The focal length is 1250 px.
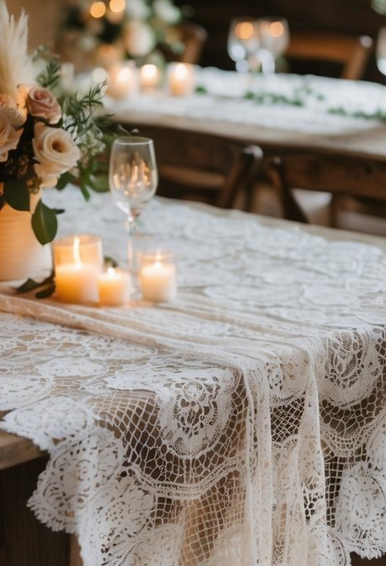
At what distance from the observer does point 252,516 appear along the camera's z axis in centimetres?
148

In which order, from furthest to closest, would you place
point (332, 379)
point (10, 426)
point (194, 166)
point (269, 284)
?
point (194, 166), point (269, 284), point (332, 379), point (10, 426)

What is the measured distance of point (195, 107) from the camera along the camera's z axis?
372 cm

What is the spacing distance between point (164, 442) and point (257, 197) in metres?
3.42

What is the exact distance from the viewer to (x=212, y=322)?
1718 millimetres

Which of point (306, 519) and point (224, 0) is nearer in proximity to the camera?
point (306, 519)

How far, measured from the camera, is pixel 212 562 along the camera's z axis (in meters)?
1.50

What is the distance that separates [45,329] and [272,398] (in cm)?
35

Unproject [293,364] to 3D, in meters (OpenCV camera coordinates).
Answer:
(0.13, 0.10, 1.56)

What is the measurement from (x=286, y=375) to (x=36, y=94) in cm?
56

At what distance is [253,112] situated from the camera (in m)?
3.61

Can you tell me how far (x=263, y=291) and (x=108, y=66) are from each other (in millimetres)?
2438

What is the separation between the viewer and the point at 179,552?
4.83 ft

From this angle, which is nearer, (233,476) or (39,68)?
(233,476)

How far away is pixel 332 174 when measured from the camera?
2463 millimetres

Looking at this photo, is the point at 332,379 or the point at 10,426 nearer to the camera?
the point at 10,426

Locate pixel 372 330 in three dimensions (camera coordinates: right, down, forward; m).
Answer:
(0.24, 0.06, 1.67)

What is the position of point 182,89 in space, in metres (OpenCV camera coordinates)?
(-0.03, -0.61, 3.93)

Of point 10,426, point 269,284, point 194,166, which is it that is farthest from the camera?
point 194,166

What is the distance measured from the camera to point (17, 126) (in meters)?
1.79

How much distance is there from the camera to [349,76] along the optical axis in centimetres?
428

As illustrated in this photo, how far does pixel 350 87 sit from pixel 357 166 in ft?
5.48

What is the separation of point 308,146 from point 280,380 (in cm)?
165
